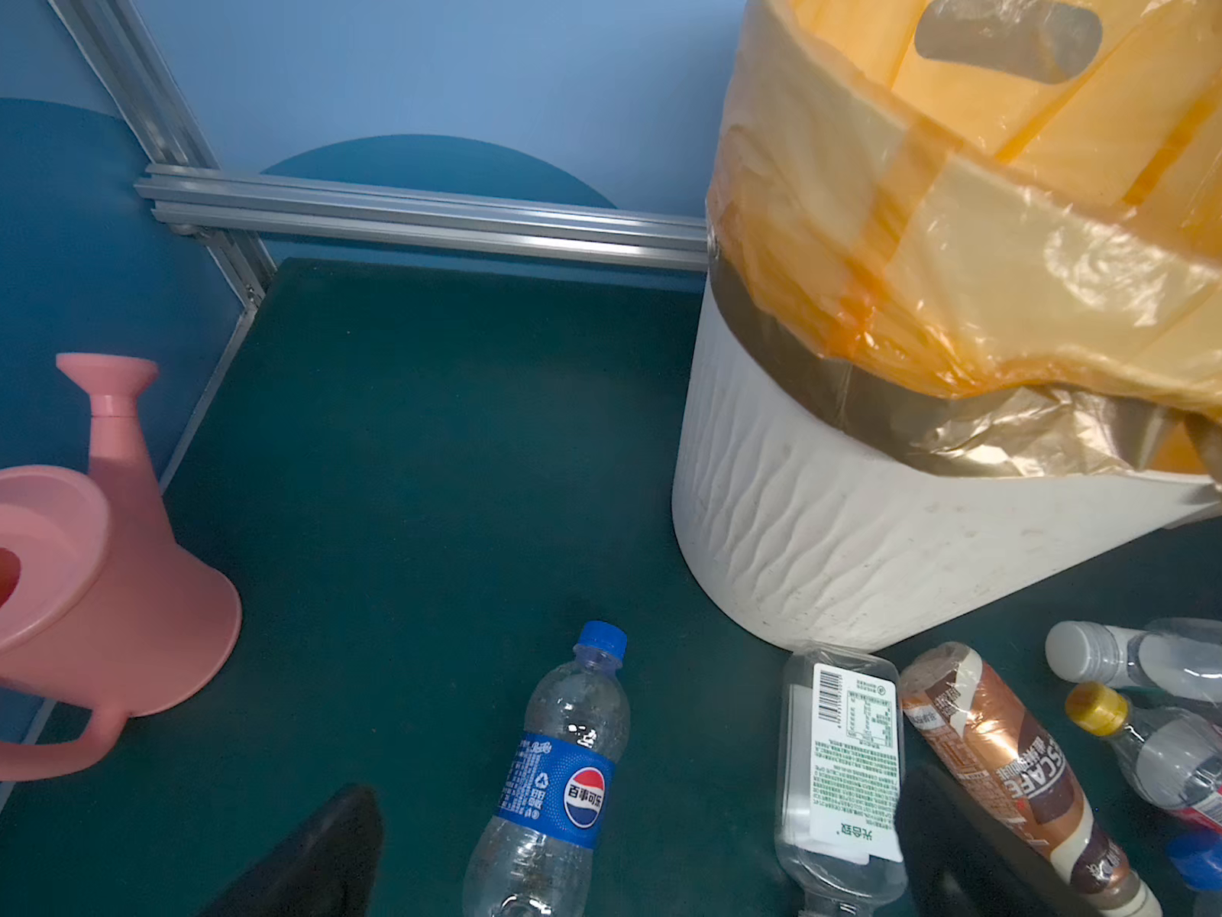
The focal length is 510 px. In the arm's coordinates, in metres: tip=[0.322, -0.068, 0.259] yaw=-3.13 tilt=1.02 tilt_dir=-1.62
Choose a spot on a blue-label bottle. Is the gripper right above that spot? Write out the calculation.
Blue-label bottle: pixel (556, 785)
Where the gripper would land: (583, 833)
Error right in the picture ≈ -0.015 m
Error up in the picture ≈ 0.019 m
Picture right, in the arm's axes = (cos(yaw), sin(yaw)) = (cos(-3.13), sin(-3.13)) = (-1.000, -0.012)
Picture up, in the arm's axes = (-sin(yaw), cos(yaw)) = (0.012, -1.000)
Move = error right × picture right + error up × picture up = -0.015 × (-1.000, -0.012) + 0.019 × (0.012, -1.000) = (0.015, -0.019) m
Goal = tip + move = (0.322, -0.068) + (0.015, -0.019) = (0.337, -0.087) m
Distance to move = √(0.015² + (-0.019)²) = 0.024 m
Lined up (within 0.02 m)? 0.024 ≥ 0.02, so no
